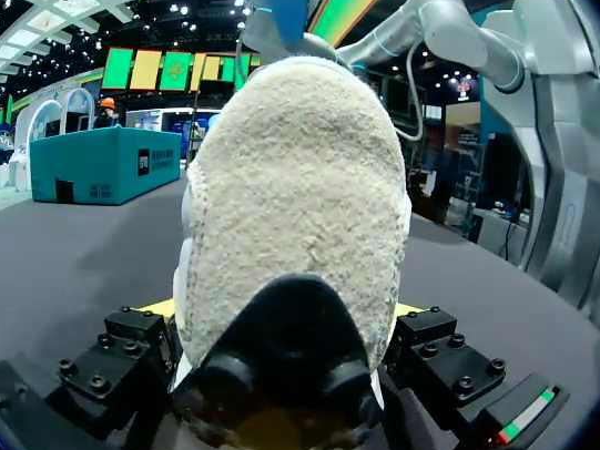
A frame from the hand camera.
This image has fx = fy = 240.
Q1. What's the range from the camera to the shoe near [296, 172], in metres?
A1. 0.059 m or so.

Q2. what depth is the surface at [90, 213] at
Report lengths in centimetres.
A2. The surface at [90, 213] sits about 26.6 cm away.

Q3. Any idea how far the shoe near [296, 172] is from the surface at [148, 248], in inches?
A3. Looks like 8.3 in.

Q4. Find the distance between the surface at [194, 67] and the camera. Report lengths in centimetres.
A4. It's 409.0 cm away.

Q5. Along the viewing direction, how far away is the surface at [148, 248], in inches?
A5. Looks like 7.9 in.

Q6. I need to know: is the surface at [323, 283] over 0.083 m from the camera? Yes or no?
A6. No.

